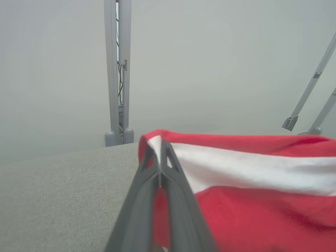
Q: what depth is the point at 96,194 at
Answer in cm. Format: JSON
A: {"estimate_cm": 26.9}
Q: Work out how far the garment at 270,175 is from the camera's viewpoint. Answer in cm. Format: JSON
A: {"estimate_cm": 13.4}
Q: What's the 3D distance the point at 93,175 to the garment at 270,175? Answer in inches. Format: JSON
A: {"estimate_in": 11.0}
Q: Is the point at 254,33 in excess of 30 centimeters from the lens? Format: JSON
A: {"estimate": true}
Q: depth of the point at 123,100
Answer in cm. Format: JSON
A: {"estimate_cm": 62.5}
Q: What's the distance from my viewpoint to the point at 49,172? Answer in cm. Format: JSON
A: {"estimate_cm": 30.3}
